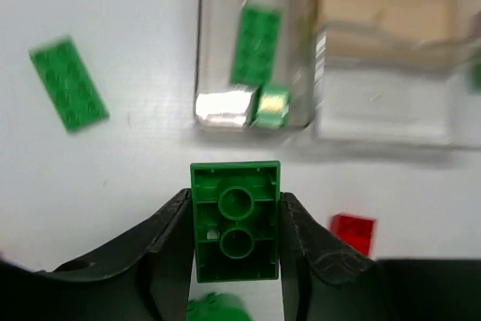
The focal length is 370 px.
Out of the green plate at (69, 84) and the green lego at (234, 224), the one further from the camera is the green plate.
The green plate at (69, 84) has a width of 3.2 cm.
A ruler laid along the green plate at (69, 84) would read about 6.6 cm.
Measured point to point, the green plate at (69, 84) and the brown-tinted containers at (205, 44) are 10.7 cm apart.
